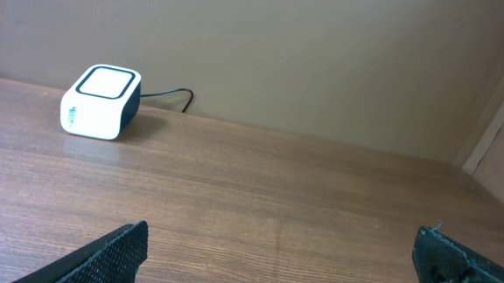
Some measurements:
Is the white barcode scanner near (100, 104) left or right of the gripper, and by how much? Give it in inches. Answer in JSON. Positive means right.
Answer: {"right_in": -11.0}
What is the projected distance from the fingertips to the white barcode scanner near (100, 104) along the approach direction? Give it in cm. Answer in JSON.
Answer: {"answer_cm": 34.6}
